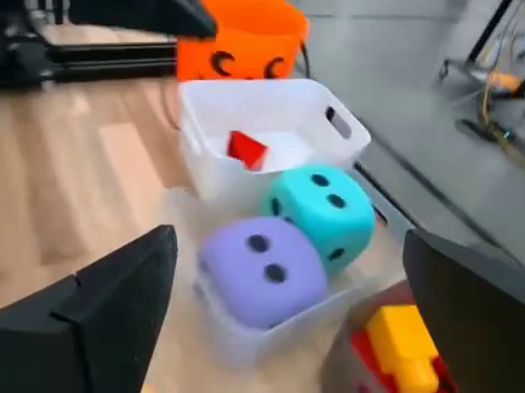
Does reaching the small red plastic brick at <247, 149> with the camera take a longer move than reaching the purple die at <261, 265>?
yes
If this scene were split into depth-ordered layers for compositing, would the layer for the small red plastic brick at <247, 149> sit below the layer for the purple die at <261, 265>?
yes
